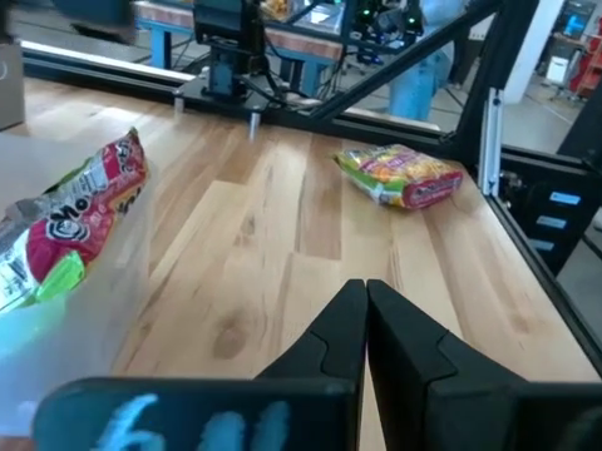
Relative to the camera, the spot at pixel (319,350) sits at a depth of 2.6 in.
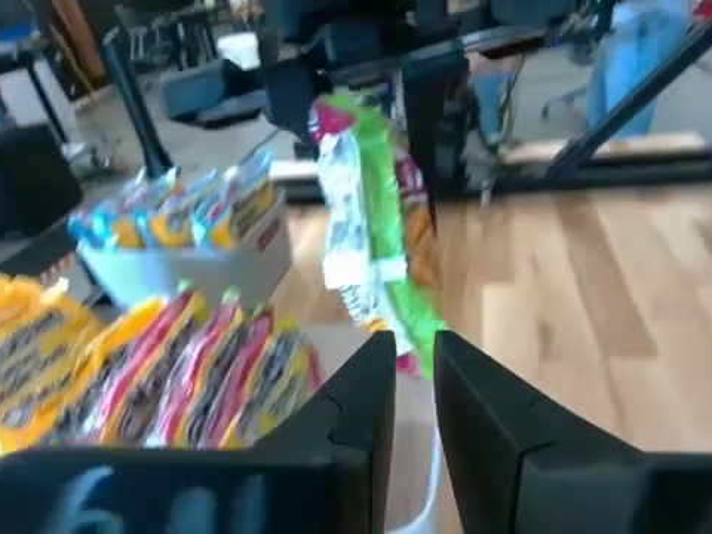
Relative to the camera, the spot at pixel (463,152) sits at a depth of 24.2 in.
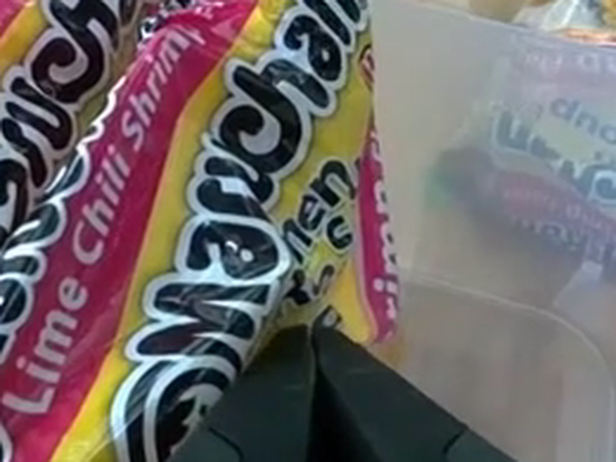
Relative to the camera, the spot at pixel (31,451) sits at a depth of 3.3 in.
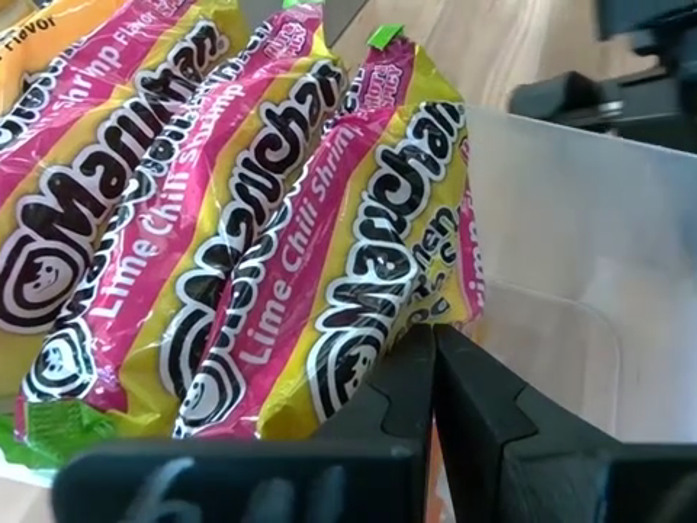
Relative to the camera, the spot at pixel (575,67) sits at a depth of 11.6 in.
